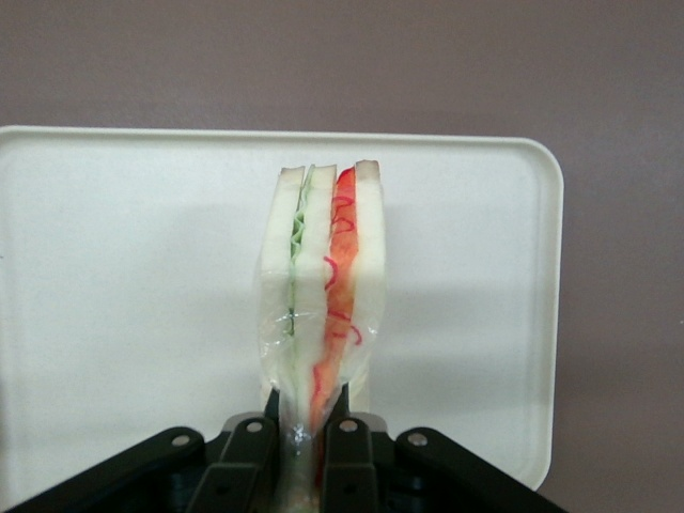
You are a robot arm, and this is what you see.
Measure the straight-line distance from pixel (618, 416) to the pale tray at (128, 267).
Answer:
roughly 0.375 m
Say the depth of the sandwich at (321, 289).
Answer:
roughly 0.138 m
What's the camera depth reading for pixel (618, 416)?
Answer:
roughly 0.322 m
